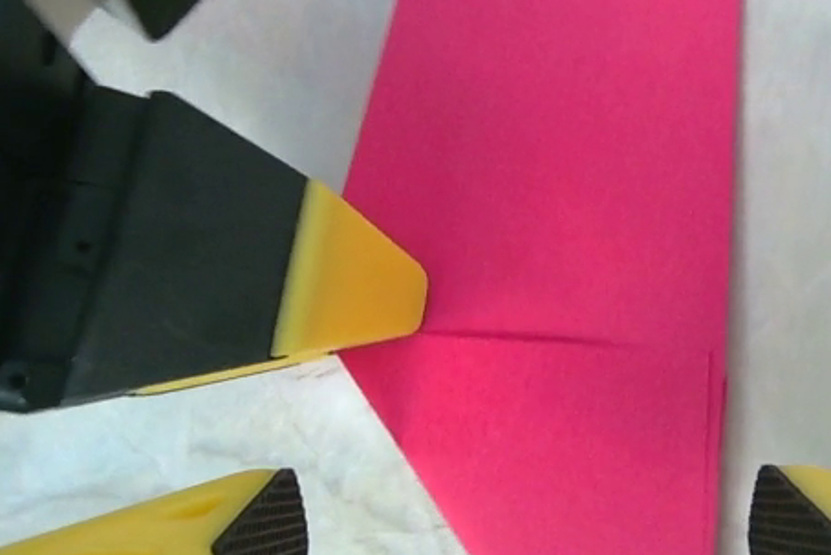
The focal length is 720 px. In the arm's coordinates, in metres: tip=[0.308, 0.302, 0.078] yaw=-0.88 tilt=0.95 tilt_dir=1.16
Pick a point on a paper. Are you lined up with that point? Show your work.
Paper: pixel (546, 149)
Going straight down, the gripper lands at: (693, 501)
Error right in the picture ≈ -0.031 m
Error up in the picture ≈ 0.085 m
Picture right, in the arm's axes = (cos(yaw), sin(yaw)) = (cos(-0.88), sin(-0.88)) = (0.637, -0.771)
Picture up, in the arm's axes = (-sin(yaw), cos(yaw)) = (0.771, 0.637)
Move = error right × picture right + error up × picture up = -0.031 × (0.637, -0.771) + 0.085 × (0.771, 0.637) = (0.046, 0.078) m
Target = tip + move = (0.308, 0.302) + (0.046, 0.078) = (0.354, 0.380) m
Distance to move = √(0.046² + 0.078²) = 0.091 m
Lined up (within 0.02 m)? 0.091 ≥ 0.02, so no
